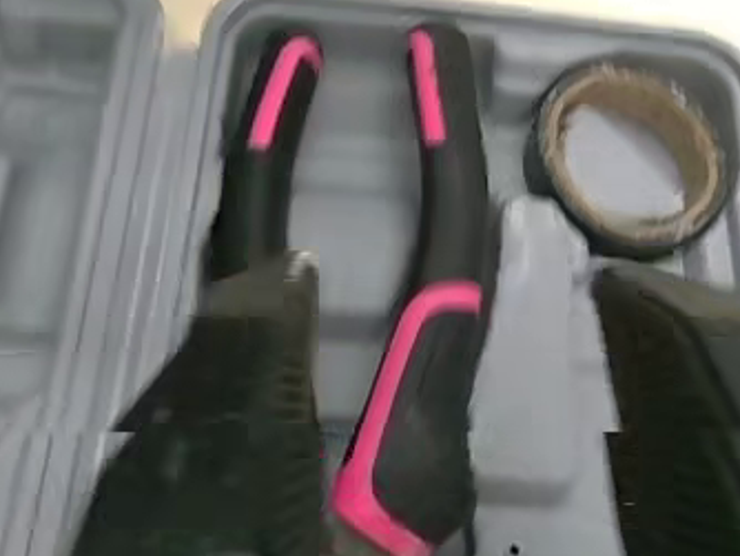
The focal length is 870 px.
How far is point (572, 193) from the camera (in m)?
0.174
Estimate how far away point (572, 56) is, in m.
0.185
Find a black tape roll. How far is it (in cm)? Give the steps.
Position in the image: (608, 87)
Opposite edges: (550, 87), (701, 233)
Size in pixels = √((701 - 550)² + (233 - 87)²) = 210 px
Actual size ≈ 4.3 cm
Distance from the camera = focal length · actual size / size in pixels = 870 · 4.3 / 210 = 17.8 cm
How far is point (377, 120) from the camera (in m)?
0.190
